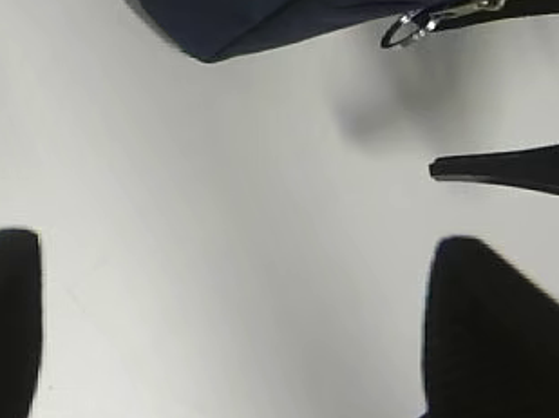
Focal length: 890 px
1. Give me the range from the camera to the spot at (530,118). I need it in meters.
~0.391 m
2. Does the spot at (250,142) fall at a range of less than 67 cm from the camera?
yes
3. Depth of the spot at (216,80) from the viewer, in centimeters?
~33.6 cm
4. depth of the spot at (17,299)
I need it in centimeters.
~10.7 cm
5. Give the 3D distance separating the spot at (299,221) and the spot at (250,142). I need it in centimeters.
~3.7 cm
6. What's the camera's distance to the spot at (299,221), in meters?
~0.351 m
